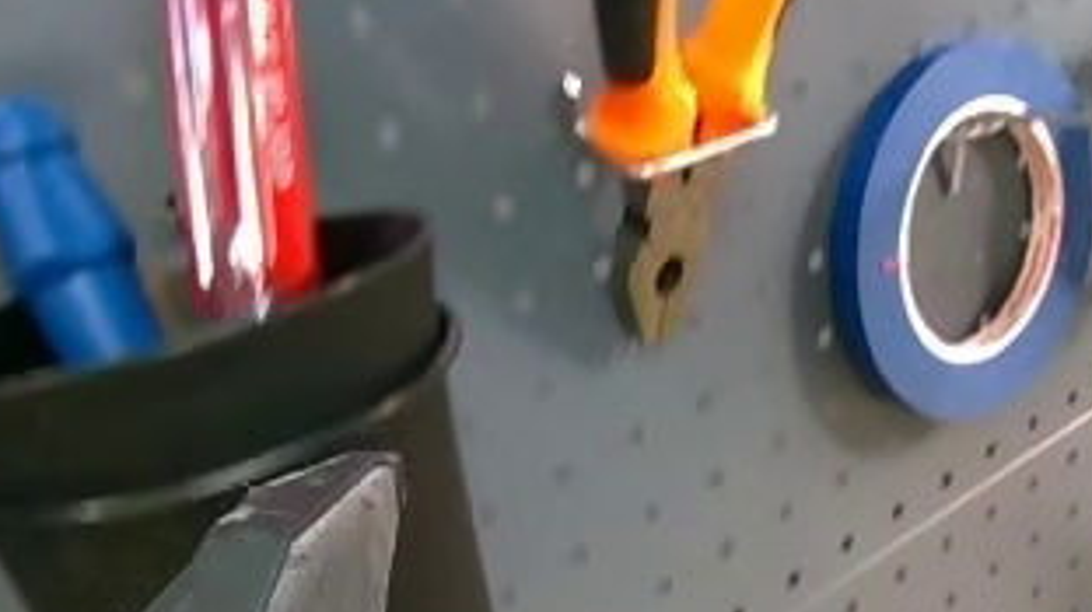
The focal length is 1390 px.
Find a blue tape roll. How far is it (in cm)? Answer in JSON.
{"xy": [950, 379], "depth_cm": 43.1}
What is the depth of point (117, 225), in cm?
23.0
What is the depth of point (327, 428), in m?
0.190
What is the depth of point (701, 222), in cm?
34.1
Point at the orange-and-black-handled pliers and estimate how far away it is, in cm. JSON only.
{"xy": [677, 99], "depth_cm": 30.3}
